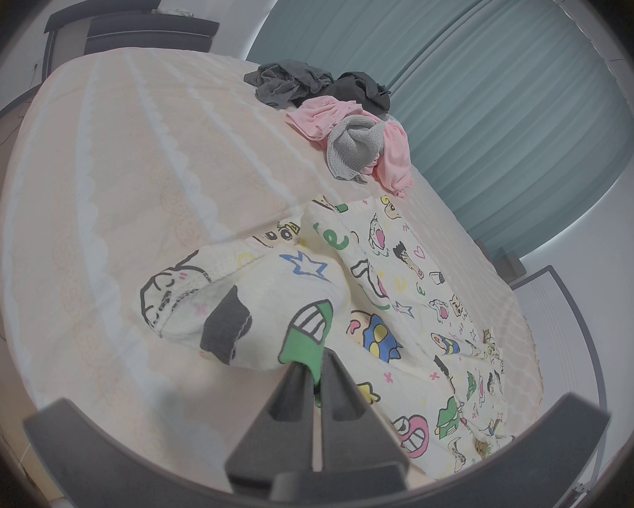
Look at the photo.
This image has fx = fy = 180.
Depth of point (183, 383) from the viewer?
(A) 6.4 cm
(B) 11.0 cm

(A)

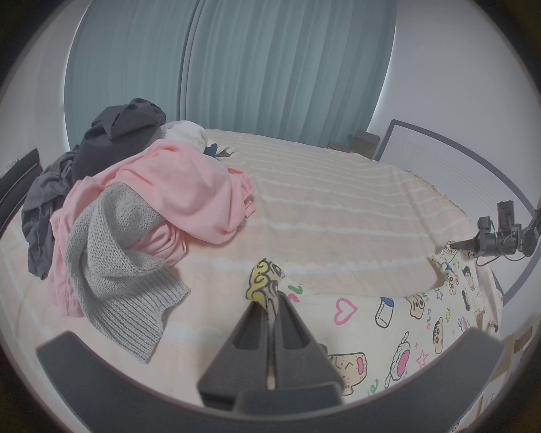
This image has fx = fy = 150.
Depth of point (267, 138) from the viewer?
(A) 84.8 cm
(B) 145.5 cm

(A)

